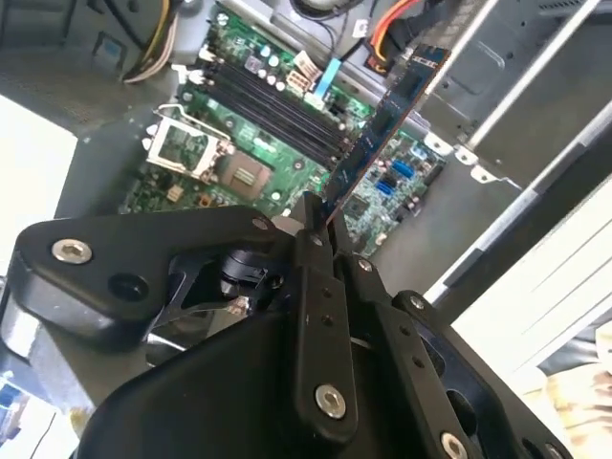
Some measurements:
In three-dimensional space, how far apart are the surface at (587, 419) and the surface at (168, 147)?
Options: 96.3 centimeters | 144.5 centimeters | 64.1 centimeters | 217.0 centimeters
96.3 centimeters
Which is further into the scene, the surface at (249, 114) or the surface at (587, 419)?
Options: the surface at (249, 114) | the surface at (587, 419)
the surface at (587, 419)
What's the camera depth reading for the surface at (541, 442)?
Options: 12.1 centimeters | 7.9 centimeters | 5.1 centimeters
7.9 centimeters
